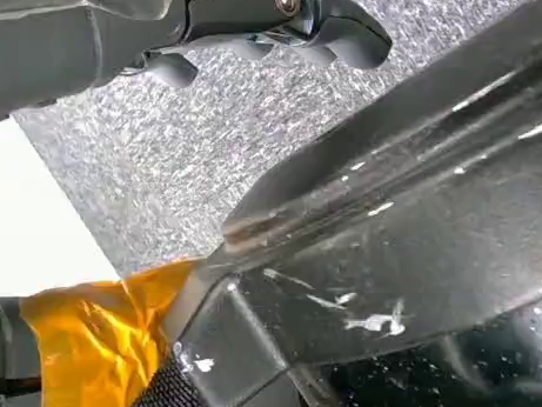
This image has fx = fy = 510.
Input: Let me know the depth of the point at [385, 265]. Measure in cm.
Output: I'd say 5.9 centimeters.
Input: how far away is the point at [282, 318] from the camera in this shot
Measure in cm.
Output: It's roughly 7.2 centimeters from the lens.
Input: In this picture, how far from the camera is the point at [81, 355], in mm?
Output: I'd say 94 millimeters.
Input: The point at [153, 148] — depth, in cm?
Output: It's roughly 115.1 centimeters from the lens.
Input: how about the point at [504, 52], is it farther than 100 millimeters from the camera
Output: no
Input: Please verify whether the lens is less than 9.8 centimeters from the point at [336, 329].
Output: yes
